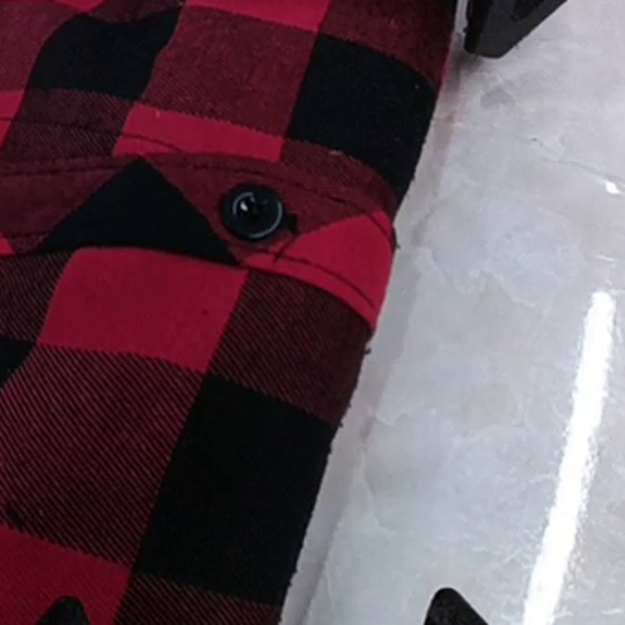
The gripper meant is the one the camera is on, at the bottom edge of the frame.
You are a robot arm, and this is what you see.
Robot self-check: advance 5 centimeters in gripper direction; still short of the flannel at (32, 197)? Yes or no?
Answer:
yes
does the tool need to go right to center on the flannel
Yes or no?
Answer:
no
